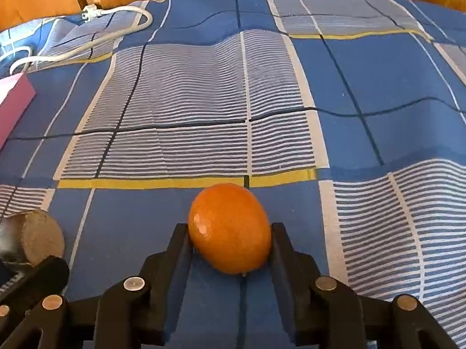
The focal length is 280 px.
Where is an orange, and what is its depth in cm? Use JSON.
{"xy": [229, 233], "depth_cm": 9.9}
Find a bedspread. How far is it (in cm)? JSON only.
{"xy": [371, 95], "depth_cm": 17.4}
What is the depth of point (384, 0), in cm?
28.3
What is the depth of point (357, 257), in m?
0.107
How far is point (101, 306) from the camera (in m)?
0.064
